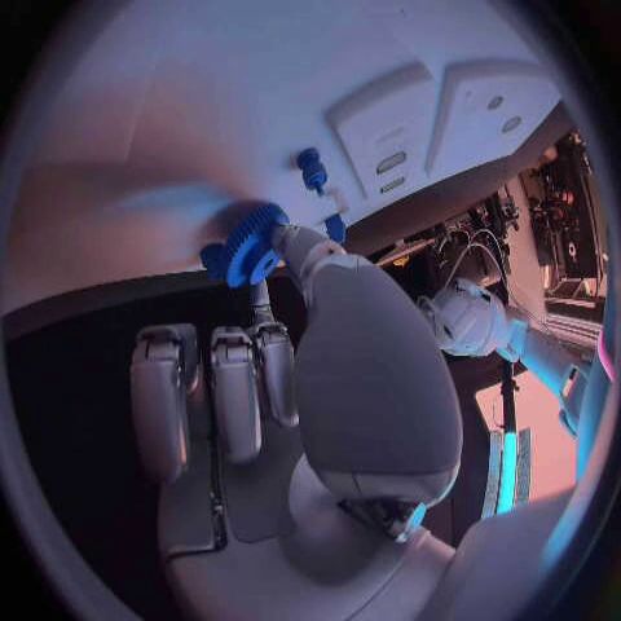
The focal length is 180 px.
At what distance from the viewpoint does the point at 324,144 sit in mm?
79

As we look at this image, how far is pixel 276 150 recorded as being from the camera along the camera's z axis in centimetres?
7.3

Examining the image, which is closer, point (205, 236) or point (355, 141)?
point (355, 141)

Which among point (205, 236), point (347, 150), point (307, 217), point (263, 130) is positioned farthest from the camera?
point (307, 217)

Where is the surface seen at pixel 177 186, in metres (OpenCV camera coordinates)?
(-0.062, -0.048, 0.063)

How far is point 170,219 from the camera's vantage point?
0.257ft

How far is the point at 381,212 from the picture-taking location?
21.6cm

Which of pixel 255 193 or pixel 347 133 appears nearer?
pixel 347 133

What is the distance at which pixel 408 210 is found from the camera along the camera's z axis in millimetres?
238

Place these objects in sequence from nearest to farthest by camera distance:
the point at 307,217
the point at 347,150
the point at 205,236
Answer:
1. the point at 347,150
2. the point at 205,236
3. the point at 307,217

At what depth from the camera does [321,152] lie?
0.084 metres

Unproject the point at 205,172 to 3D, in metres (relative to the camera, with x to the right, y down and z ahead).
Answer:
(-0.048, -0.053, 0.065)

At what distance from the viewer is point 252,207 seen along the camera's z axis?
111 mm

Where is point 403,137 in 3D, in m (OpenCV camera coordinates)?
(0.058, -0.082, 0.075)

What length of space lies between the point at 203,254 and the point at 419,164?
0.193m

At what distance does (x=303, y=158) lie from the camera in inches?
3.26

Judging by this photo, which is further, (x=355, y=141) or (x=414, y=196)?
(x=414, y=196)

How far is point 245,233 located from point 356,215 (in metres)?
0.144

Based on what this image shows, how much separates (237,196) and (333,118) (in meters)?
0.064

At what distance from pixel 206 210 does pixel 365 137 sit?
9.7cm

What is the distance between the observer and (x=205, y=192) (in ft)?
0.251

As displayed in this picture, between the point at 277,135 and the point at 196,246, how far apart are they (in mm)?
95

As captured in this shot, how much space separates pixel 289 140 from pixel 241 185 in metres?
0.034
